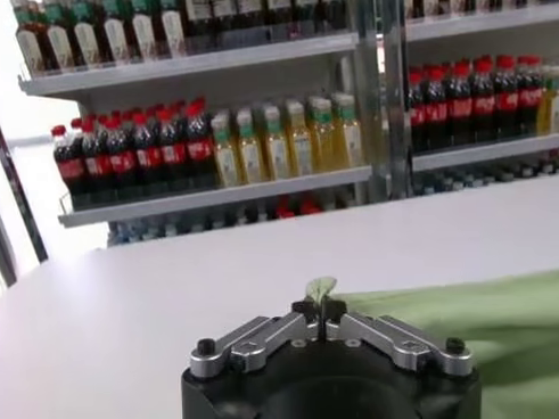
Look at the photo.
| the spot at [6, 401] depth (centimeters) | 28.7 |
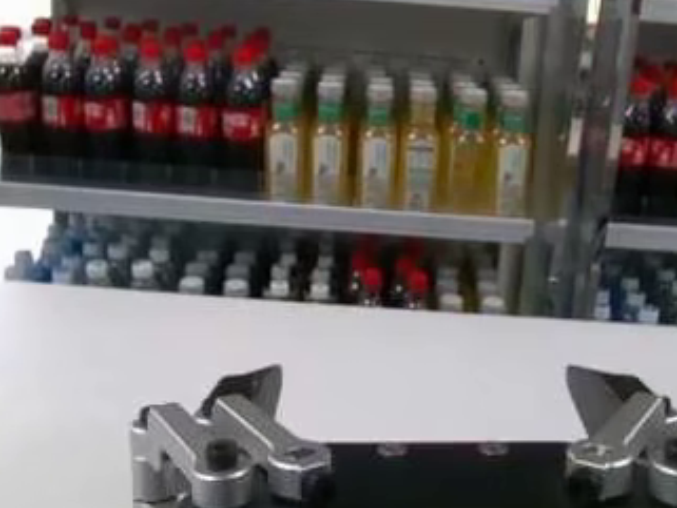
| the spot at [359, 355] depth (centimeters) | 51.9 |
